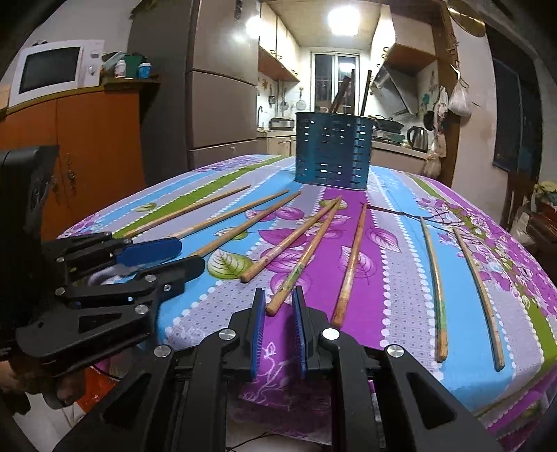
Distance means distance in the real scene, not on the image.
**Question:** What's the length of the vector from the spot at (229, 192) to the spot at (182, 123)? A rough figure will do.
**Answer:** That's roughly 64 centimetres.

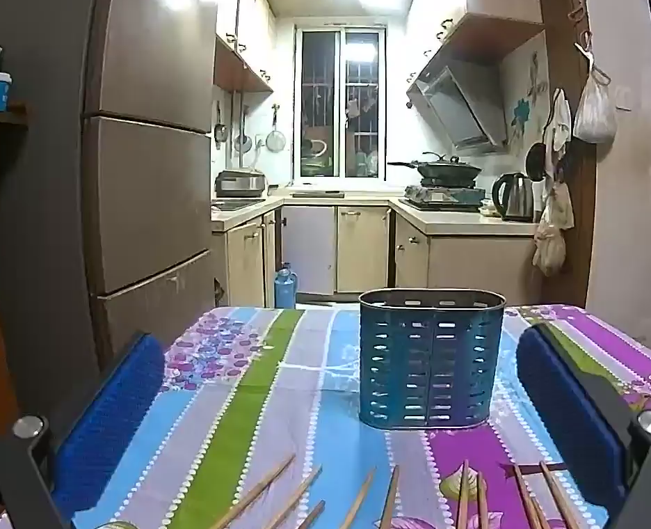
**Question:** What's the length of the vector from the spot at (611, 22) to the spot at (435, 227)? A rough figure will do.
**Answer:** That's roughly 109 centimetres.

